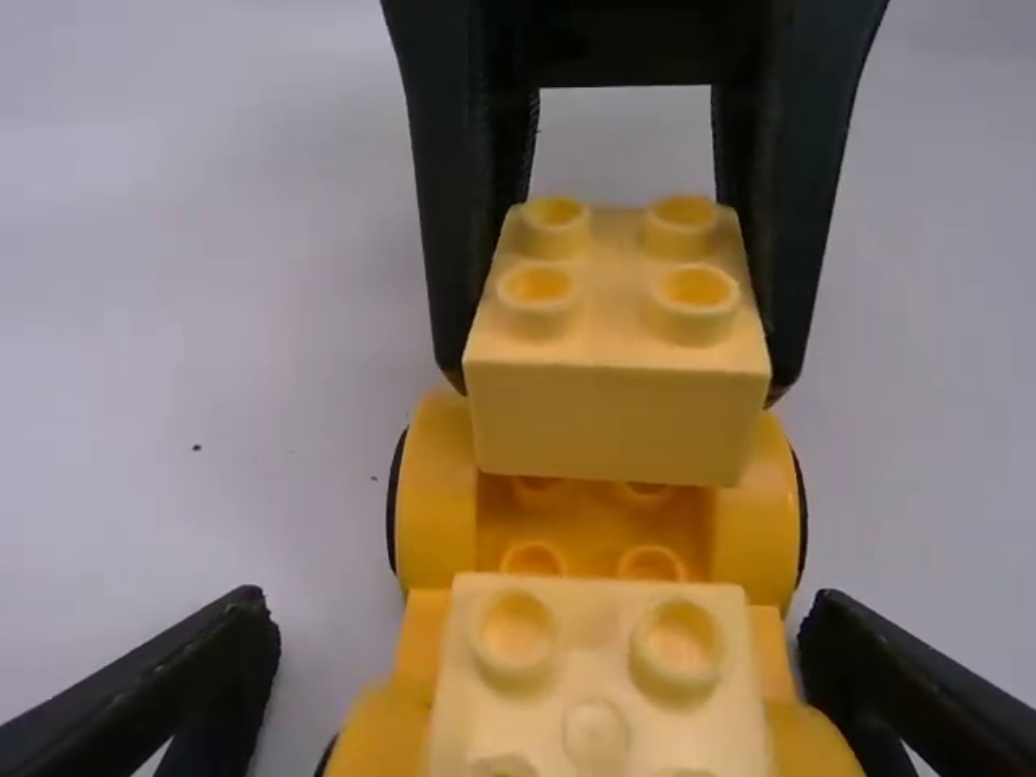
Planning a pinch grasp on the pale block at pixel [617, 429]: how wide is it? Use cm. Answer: approximately 3.3 centimeters
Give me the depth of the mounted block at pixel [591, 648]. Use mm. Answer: approximately 65 millimeters
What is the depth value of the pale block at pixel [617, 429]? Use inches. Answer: approximately 2.9 inches
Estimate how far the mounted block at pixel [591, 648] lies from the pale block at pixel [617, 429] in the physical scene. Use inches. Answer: approximately 0.9 inches
